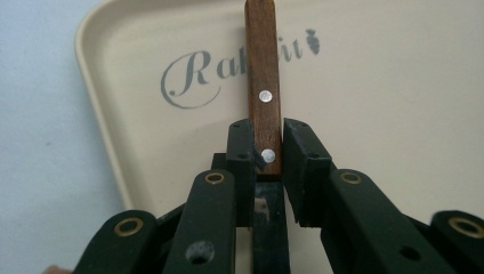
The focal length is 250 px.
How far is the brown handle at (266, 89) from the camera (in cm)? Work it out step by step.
Actual span ~ 1.2 cm
Endpoints: (249, 90), (278, 89)
Span in pixels = sqrt((278 - 249)**2 + (90 - 89)**2) = 29 px
Depth = focal length * actual span / span in pixels = 250 * 1.2 / 29 = 10.3 cm
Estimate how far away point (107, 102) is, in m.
0.11
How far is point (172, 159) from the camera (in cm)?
11.0
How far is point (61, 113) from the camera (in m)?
0.11
